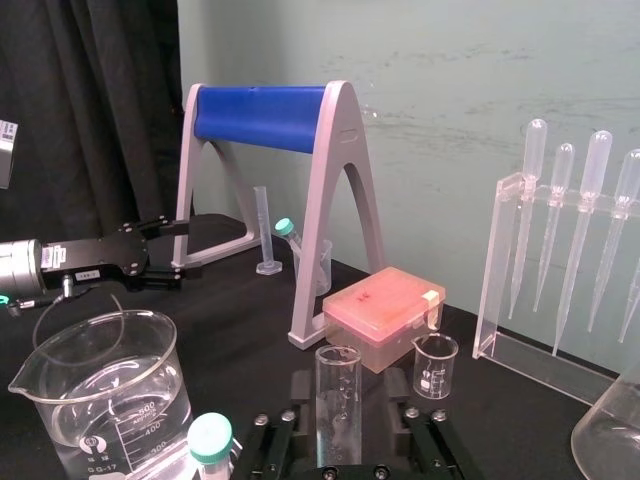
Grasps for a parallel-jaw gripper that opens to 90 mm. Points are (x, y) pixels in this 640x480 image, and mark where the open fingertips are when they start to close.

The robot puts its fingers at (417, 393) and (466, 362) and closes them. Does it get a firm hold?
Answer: Yes

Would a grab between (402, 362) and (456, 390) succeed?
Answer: Yes

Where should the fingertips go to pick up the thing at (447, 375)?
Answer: [[399, 365], [467, 376]]

